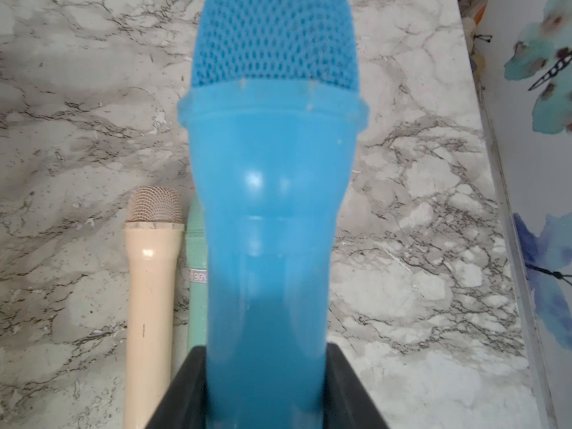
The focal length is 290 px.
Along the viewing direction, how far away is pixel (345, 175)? The depth of pixel (345, 175) is 73 millimeters.
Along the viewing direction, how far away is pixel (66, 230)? The depth of pixel (66, 230) is 235 millimeters.
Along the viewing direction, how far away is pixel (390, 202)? The depth of pixel (390, 202) is 298 millimeters.
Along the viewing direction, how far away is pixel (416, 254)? The depth of pixel (416, 254) is 294 millimeters.
